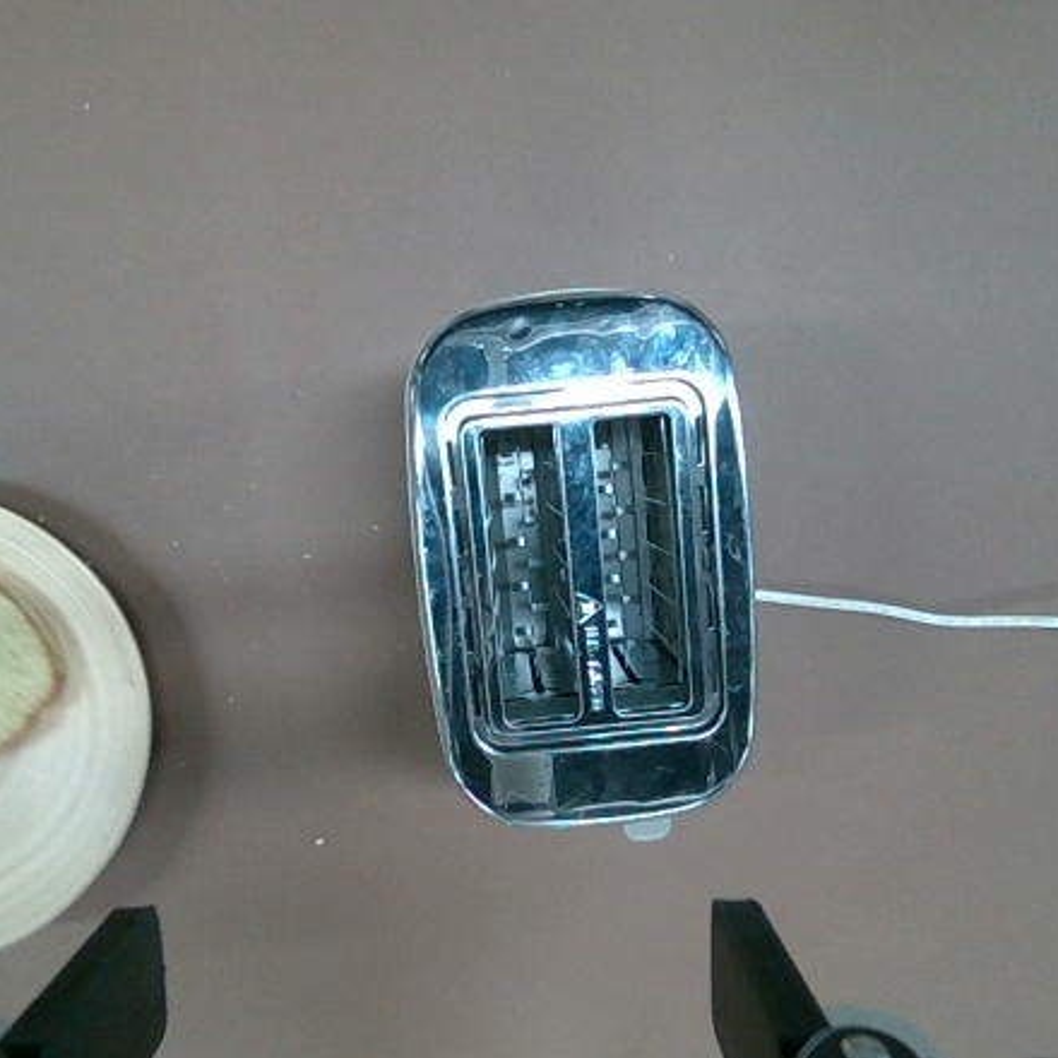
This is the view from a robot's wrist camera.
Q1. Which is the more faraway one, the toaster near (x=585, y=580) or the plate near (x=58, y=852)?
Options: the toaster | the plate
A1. the plate

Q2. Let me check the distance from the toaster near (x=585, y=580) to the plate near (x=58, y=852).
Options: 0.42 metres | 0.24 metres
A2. 0.42 metres

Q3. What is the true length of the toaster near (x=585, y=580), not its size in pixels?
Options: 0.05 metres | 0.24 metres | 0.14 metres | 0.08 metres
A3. 0.24 metres

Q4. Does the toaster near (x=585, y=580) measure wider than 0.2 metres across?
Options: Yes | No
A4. No

